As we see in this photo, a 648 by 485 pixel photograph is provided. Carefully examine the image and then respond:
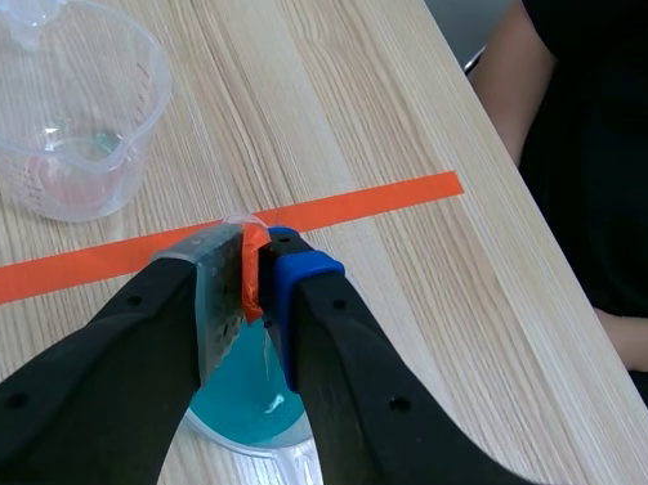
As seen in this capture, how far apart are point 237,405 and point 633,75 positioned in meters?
0.479

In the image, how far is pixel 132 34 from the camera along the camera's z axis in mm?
243

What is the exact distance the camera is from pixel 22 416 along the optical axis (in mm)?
59

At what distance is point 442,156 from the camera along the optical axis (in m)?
0.399

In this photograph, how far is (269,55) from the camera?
14.82 inches

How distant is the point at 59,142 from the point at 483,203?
11.82 inches

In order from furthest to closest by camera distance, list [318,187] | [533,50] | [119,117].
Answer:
[533,50]
[318,187]
[119,117]

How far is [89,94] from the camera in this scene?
28.6 centimetres

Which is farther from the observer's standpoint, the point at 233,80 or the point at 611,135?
the point at 611,135

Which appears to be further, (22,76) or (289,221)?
(289,221)

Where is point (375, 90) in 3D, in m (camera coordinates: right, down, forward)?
(0.041, -0.121, 0.401)

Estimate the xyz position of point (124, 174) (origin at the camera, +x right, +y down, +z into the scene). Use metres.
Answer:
(-0.095, -0.033, 0.236)

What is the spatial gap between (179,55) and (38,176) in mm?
168

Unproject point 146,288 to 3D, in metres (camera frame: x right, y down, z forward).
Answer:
(-0.033, 0.009, 0.092)

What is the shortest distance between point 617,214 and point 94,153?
1.583 ft

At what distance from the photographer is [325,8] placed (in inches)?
16.44

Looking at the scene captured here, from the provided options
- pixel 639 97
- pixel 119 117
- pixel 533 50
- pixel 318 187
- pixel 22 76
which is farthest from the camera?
pixel 533 50

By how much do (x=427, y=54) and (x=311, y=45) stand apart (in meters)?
0.109

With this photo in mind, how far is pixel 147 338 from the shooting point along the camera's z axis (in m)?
0.083

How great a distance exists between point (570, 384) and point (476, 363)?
3.00 inches

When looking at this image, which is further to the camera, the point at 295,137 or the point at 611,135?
the point at 611,135

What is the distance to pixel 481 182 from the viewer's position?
0.402 m

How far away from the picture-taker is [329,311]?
8.9cm
